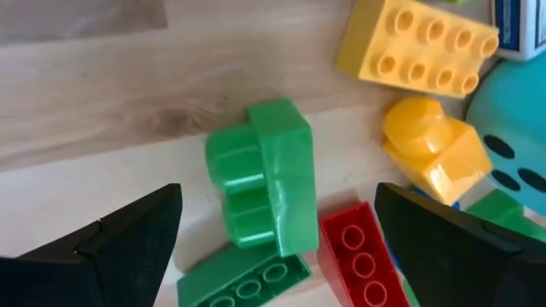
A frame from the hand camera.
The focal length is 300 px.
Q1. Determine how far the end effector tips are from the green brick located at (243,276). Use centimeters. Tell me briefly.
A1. Looks like 6 cm.

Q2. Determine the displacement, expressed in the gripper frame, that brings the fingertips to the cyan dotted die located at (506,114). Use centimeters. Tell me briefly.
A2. 11 cm to the right, 2 cm up and 4 cm forward.

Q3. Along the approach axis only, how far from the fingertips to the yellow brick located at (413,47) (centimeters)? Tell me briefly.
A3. Estimated 3 cm.

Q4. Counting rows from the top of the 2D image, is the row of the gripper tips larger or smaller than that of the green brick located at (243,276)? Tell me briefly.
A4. The row number is smaller for the gripper tips.

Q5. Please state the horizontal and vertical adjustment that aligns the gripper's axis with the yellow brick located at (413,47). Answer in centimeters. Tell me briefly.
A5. Shift 5 cm to the right and 5 cm up.

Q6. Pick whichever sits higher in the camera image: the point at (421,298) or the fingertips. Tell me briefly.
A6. The fingertips are higher in the camera image.

